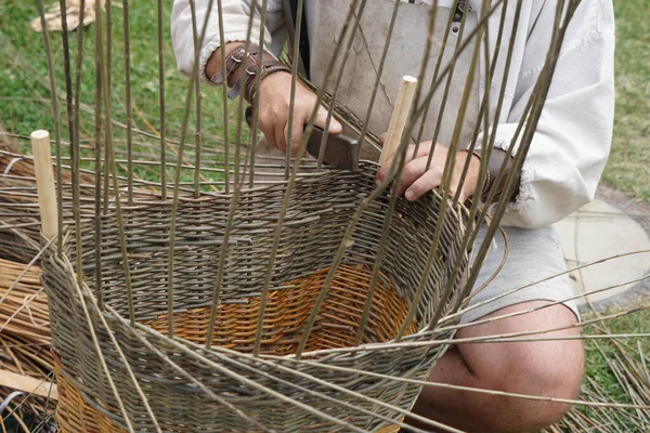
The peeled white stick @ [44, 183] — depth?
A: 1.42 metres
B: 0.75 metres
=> A: 1.42 metres
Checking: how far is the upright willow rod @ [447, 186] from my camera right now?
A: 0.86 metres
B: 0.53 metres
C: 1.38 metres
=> C: 1.38 metres
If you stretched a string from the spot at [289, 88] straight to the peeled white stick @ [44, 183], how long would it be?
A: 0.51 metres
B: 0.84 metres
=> A: 0.51 metres
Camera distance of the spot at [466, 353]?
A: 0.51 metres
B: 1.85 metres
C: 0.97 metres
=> B: 1.85 metres
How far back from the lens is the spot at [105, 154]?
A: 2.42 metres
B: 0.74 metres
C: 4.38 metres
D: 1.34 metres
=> D: 1.34 metres
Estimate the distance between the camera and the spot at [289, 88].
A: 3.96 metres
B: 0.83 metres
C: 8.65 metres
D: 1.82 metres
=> D: 1.82 metres
